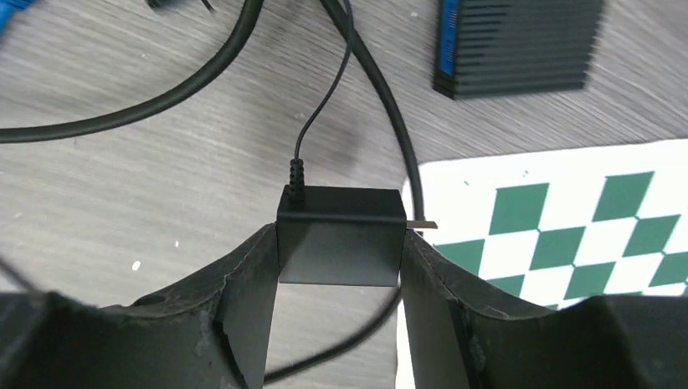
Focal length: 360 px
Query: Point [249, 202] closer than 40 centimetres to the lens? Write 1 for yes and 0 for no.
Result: 1
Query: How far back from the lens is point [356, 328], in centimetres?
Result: 26.5 centimetres
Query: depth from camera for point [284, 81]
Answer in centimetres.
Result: 17.4 centimetres
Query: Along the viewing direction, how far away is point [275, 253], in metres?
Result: 0.137 metres
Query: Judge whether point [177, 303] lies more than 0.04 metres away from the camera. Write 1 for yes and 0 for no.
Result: 1
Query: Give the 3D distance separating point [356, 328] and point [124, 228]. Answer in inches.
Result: 6.6 inches
